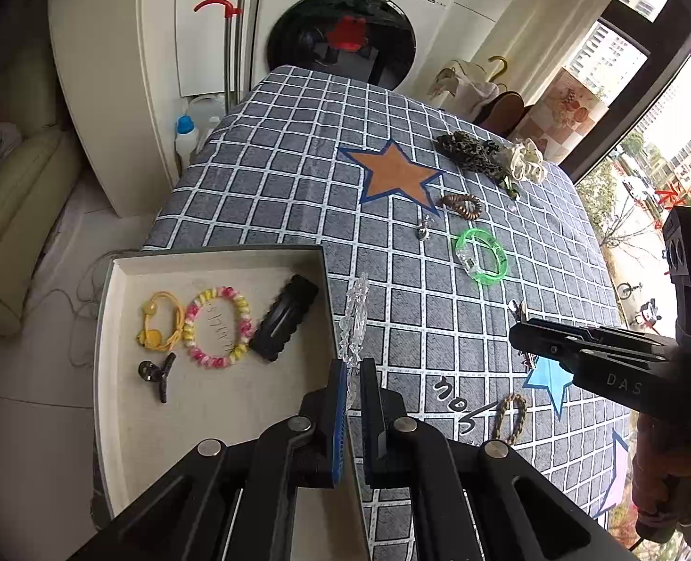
<question>Who's closer to the camera, point column 253, row 64 or point column 476, row 354?
[A] point column 253, row 64
[B] point column 476, row 354</question>
<answer>[B]</answer>
<question>Guess how far point column 570, row 195 is from the lens.
[A] 113 centimeters
[B] 53 centimeters</question>
<answer>[B]</answer>
<question>In the actual world, point column 208, row 301 is how far from point column 331, row 336?
[A] 12 centimeters
[B] 7 centimeters
[C] 3 centimeters
[D] 5 centimeters</question>
<answer>[A]</answer>
